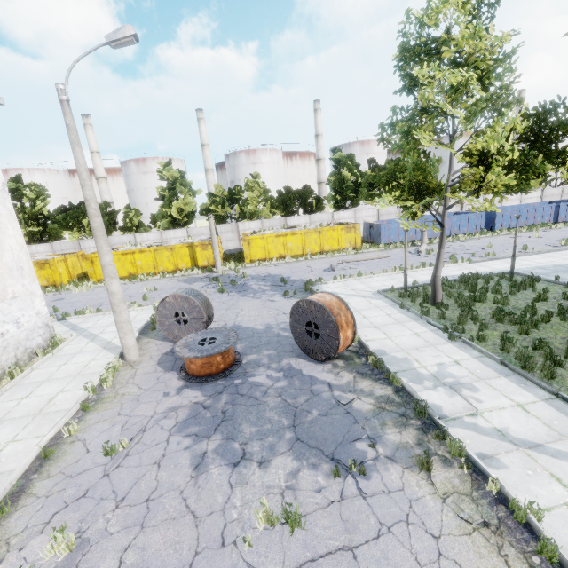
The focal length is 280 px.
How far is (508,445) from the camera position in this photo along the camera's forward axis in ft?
18.1

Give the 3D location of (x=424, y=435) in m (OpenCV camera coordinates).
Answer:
(2.94, 3.17, 5.94)

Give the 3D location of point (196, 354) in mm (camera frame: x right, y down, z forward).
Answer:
(-2640, 2131, 8578)

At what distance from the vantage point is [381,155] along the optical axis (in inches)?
2512

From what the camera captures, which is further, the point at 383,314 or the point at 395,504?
the point at 383,314

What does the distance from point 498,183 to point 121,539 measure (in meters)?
14.1

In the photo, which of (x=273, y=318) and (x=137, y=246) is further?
(x=137, y=246)

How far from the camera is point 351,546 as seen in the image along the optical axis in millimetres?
4133

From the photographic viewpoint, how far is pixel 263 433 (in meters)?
6.44

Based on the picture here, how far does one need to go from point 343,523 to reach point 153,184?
64.6m

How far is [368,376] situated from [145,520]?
5.94 m

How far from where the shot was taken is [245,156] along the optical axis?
5934cm

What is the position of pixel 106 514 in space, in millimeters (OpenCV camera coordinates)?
(-3133, 4055, 5000)

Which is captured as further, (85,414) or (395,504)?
(85,414)

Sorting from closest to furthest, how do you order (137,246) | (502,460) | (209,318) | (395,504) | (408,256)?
(395,504)
(502,460)
(209,318)
(408,256)
(137,246)

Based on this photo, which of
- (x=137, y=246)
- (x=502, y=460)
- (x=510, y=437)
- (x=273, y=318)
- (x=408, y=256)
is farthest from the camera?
(x=137, y=246)

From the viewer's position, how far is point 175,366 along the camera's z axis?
32.1 feet

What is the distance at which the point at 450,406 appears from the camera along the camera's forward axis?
21.6ft

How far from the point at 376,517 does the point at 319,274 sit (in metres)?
16.5

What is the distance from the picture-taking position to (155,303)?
54.9ft

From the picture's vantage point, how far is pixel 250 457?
5844 mm

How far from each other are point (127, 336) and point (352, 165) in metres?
34.4

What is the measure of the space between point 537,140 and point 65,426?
15.7m
